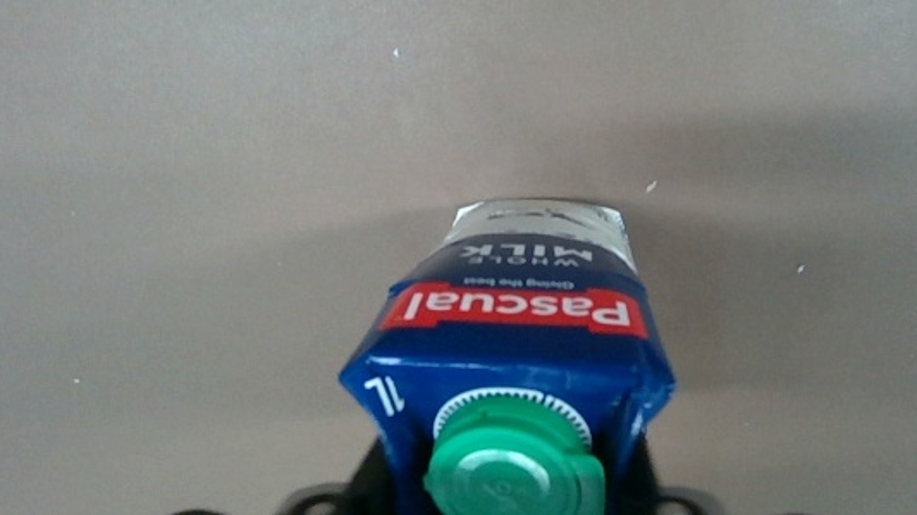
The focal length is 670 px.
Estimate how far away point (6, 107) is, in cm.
30.2
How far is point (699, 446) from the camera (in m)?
0.340
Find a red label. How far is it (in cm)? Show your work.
Position in the image: (424, 305)
Edges: (393, 305), (641, 313)
Size in the image = √((641 - 393)² + (313 - 305)²) = 248 px
True size ≈ 5.6 cm
Distance from the camera = focal length · true size / size in the image = 670 · 5.6 / 248 = 15.1 cm
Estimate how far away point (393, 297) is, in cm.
16.0
